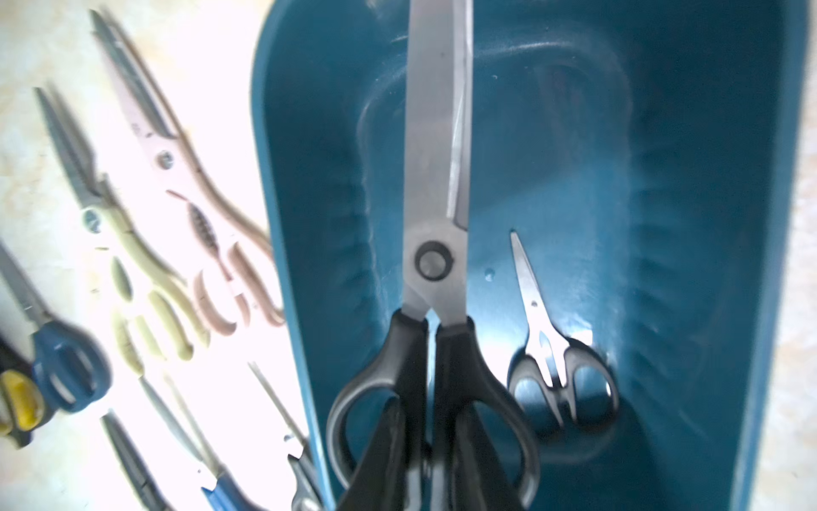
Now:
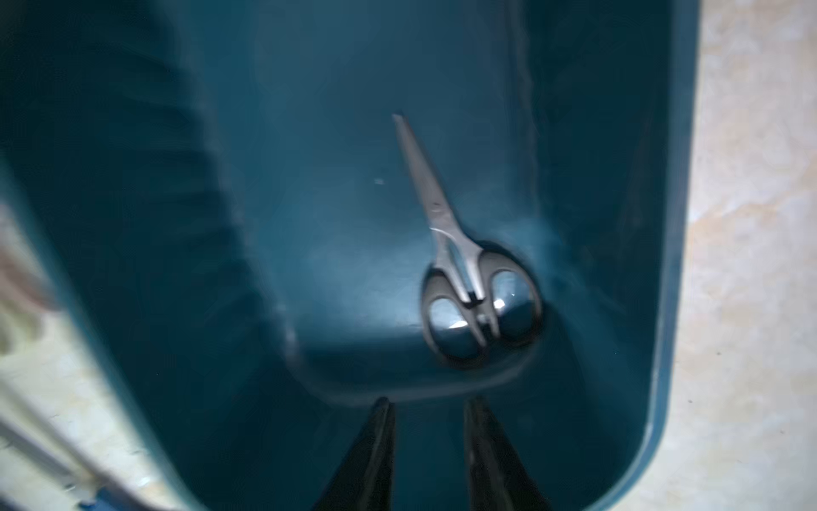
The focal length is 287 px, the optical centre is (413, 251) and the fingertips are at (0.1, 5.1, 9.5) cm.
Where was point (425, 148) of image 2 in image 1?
[531, 259]
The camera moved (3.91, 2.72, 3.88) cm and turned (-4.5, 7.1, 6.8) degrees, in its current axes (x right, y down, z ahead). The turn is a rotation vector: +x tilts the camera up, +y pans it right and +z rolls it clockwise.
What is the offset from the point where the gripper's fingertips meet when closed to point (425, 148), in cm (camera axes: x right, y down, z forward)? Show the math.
Same point in image 1: (531, 259)
Lens distortion: small, but non-square pixels can throw off triangulation
Estimated depth: about 12.5 cm
Right of the camera: about 0.5 cm
Down from the camera: about -4.2 cm
From the fingertips = (right, down, depth) - fingertips = (0.5, -4.2, 12.5) - (0.1, 5.1, 9.5) = (0.4, -9.3, 3.0) cm
Between the fingers? no
